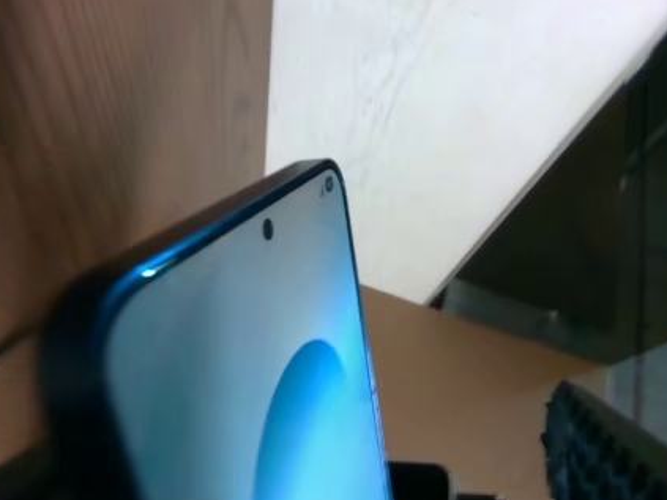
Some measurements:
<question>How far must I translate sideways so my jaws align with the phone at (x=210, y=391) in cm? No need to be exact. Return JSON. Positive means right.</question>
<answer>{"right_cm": -2}</answer>
